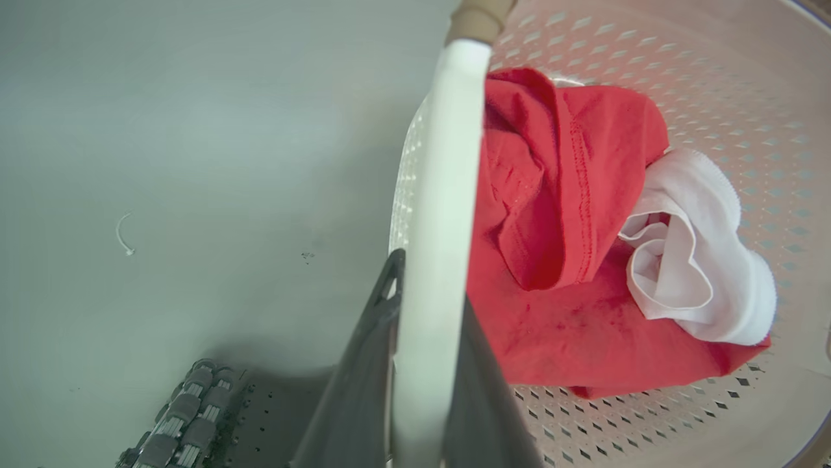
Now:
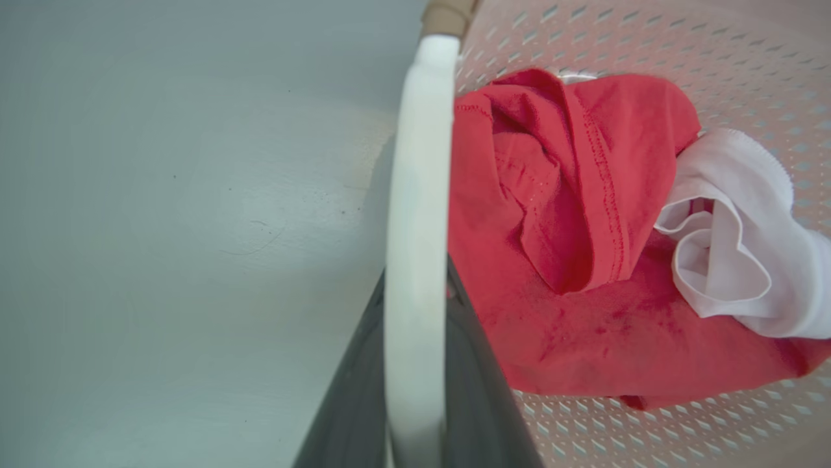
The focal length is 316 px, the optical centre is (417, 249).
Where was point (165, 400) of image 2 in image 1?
[177, 89]
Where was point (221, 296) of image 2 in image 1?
[229, 17]
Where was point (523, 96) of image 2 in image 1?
moved
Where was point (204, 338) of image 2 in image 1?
[213, 47]
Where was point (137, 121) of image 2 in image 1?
out of view
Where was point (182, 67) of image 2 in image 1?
out of view
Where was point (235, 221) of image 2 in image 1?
out of view
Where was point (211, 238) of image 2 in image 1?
out of view
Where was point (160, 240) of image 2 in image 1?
out of view
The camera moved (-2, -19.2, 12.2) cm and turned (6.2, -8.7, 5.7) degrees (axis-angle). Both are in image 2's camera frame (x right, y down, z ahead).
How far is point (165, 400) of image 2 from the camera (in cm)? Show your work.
Match in image 1: (177, 89)
Lens distortion: too large to triangulate
Depth by eye ≈ 19.8 cm
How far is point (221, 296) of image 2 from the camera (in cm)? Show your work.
Match in image 1: (229, 17)
Lens distortion: too large to triangulate
Depth by eye ≈ 19.6 cm
